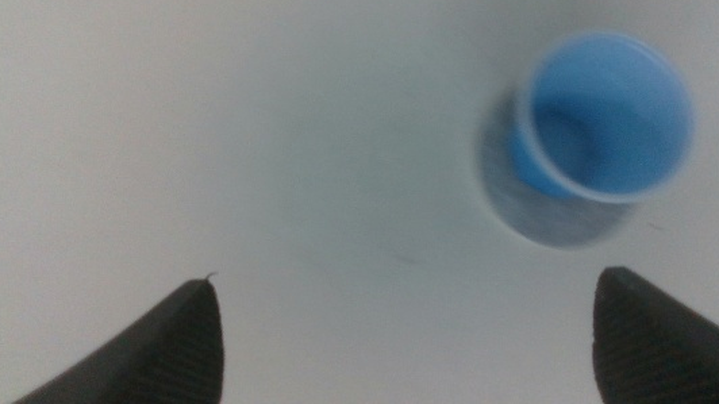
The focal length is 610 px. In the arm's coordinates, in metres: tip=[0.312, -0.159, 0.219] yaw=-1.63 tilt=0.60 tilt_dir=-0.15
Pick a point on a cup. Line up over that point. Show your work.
Cup: at (600, 135)
Spot straight below the gripper: (385, 303)
Error right in the picture ≈ 0.115 m
Error up in the picture ≈ 0.080 m
Picture right, in the arm's axes = (cos(yaw), sin(yaw)) = (cos(-1.63), sin(-1.63)) = (-0.059, -0.998)
Picture up, in the arm's axes = (-sin(yaw), cos(yaw)) = (0.998, -0.059)
Move = error right × picture right + error up × picture up = 0.115 × (-0.059, -0.998) + 0.080 × (0.998, -0.059) = (0.073, -0.119) m
Goal = tip + move = (0.312, -0.159) + (0.073, -0.119) = (0.385, -0.278) m
Distance to move = √(0.073² + (-0.119)²) = 0.140 m
Lined up before moving (within 0.02 m)? 0.140 ≥ 0.02, so no
